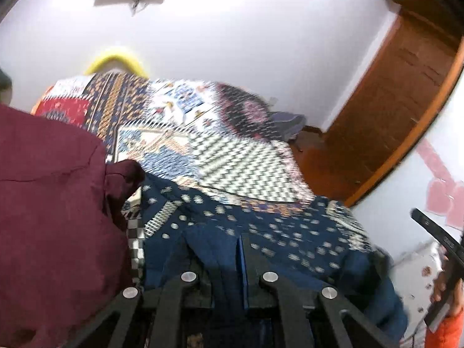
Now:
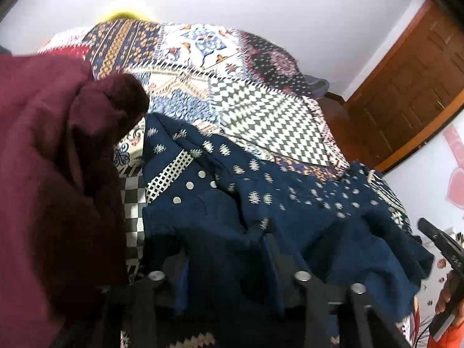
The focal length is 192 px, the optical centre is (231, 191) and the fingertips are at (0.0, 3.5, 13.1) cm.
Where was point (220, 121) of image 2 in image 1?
[196, 175]
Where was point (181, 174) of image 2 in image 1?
[168, 218]
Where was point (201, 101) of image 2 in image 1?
[182, 156]
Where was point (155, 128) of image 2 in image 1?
[148, 185]
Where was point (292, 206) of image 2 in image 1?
[251, 239]
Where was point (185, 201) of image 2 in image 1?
[171, 237]
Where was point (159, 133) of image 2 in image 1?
[151, 189]
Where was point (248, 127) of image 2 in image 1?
[220, 177]
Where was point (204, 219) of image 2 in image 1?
[185, 249]
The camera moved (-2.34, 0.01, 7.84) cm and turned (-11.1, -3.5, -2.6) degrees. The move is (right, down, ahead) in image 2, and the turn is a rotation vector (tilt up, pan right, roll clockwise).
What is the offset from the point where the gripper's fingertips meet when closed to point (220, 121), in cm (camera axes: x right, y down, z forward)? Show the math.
Same point in image 1: (196, 175)
Lens distortion: too large to triangulate
Estimated depth ≈ 25.3 cm
Right of the camera ≈ -1.5 cm
Down from the camera ≈ -9.8 cm
Offset = (right, down, depth) − fingertips = (-1.5, -9.8, 25.3) − (0.0, 3.5, 13.1) = (-1.5, -13.3, 12.2) cm
If I closed now, would that point be between the fingertips? no
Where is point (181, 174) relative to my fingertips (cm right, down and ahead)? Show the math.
Same point in image 1: (168, 218)
Lens distortion: small
Without the rotation = (168, 218) rotated by (11.1, 3.5, 2.6) degrees = (181, 178)
Shift in y = 178 − 174 = 4 px, too small to triangulate
Estimated depth ≈ 17.7 cm
Right of the camera = (x − centre x) × depth ÷ focal length = (181 − 231) × 17.7 ÷ 192 = -4.6 cm
Down from the camera = (y − centre y) × depth ÷ focal length = (174 − 191) × 17.7 ÷ 192 = -1.6 cm
Offset = (right, down, depth) − fingertips = (-4.6, -1.6, 17.7) − (0.0, 3.5, 13.1) = (-4.6, -5.1, 4.6) cm
If I closed now, would that point be between the fingertips? no
